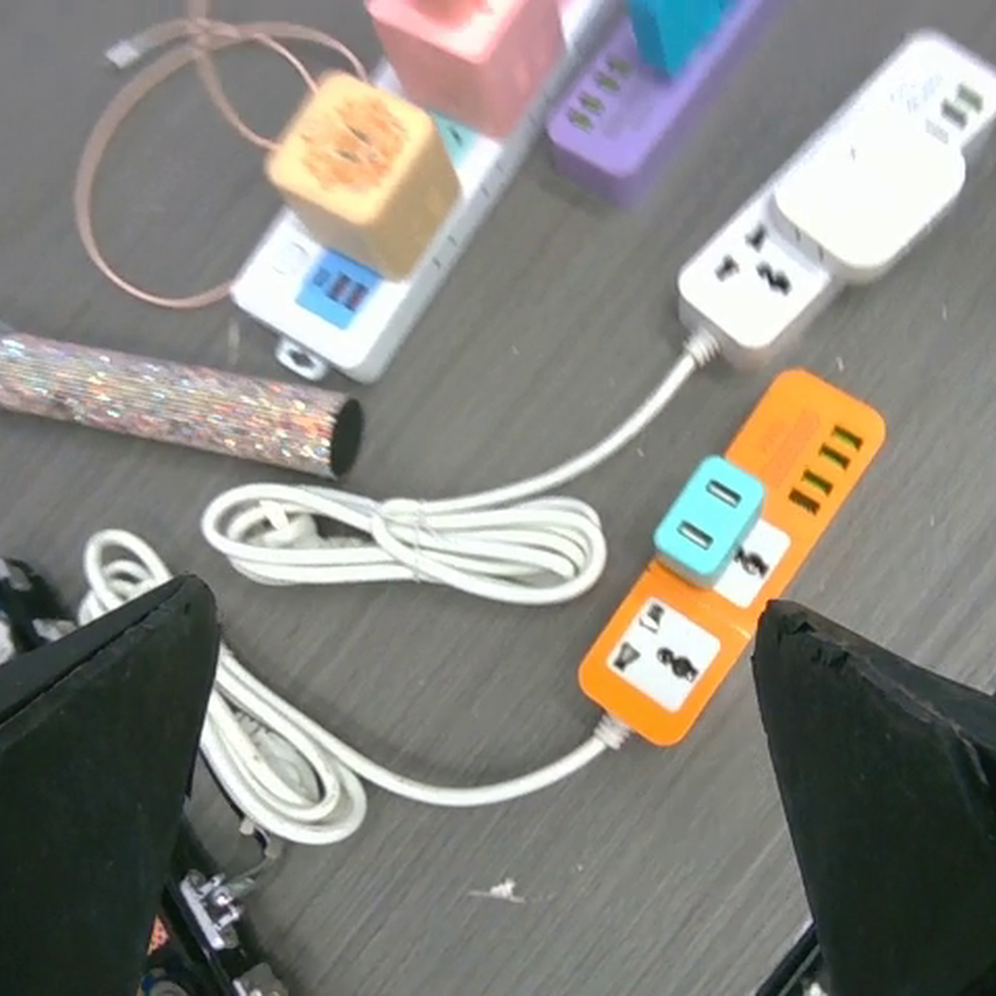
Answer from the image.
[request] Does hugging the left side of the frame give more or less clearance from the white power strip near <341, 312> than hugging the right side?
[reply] less
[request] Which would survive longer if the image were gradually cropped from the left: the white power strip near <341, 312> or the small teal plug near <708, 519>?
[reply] the small teal plug
